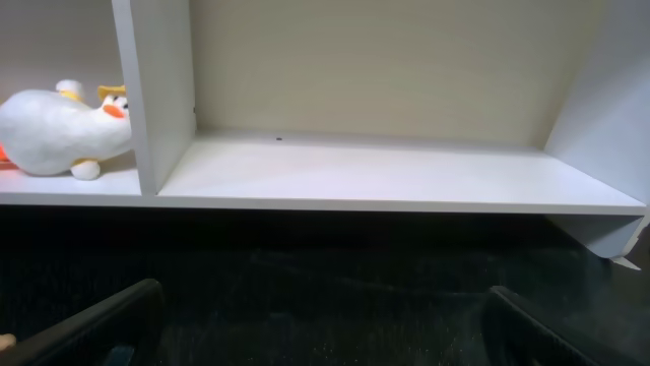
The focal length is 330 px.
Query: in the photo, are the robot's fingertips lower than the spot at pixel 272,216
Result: Yes.
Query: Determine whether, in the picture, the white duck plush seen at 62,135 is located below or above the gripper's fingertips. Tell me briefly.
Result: In the picture, the white duck plush seen at 62,135 is above the gripper's fingertips.
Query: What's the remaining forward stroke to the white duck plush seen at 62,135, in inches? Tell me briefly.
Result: The white duck plush seen at 62,135: 7.7 inches.
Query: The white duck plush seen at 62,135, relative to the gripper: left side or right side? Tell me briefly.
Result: Left, judging by the image.
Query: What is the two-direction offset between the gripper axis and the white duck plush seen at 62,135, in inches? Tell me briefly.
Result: Go 9.1 inches to the left and 0.9 inches down.
